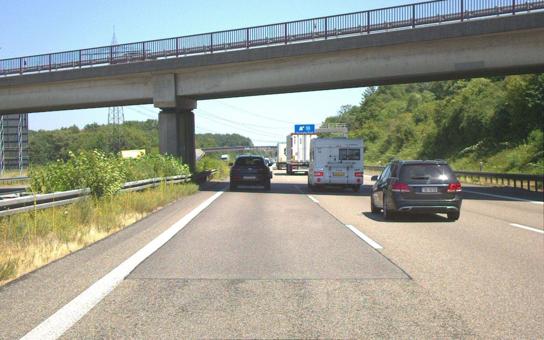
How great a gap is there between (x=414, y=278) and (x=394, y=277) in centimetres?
29

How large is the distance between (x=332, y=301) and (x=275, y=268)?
3.03 meters

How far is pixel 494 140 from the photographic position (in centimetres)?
7342

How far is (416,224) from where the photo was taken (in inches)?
883

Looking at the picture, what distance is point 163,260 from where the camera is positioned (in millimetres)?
14511

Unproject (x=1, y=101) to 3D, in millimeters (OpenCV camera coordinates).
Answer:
(-15533, -3769, 56141)

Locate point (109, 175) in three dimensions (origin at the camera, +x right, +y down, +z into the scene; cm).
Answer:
(-415, 23, 2508)

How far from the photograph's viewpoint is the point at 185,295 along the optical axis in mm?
10756

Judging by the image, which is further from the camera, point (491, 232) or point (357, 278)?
point (491, 232)

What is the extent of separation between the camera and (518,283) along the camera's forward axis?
11.9m

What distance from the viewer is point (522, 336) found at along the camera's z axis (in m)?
8.38

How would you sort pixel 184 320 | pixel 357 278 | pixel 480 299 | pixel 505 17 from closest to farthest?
pixel 184 320 < pixel 480 299 < pixel 357 278 < pixel 505 17

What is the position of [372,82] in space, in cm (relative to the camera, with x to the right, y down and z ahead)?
(494, -405, 4698)

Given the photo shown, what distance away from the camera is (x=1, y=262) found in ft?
40.3

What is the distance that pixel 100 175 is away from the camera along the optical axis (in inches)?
978

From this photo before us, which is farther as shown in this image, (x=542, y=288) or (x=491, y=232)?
(x=491, y=232)

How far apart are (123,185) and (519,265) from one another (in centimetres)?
1418

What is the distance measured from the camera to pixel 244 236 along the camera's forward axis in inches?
751

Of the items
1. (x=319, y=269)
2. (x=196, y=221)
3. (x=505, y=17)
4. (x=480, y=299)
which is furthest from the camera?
(x=505, y=17)

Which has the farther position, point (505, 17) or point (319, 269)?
point (505, 17)

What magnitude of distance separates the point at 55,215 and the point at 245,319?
37.4 ft

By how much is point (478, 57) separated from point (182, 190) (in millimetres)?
12517

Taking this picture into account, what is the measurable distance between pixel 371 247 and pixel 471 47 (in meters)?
22.7
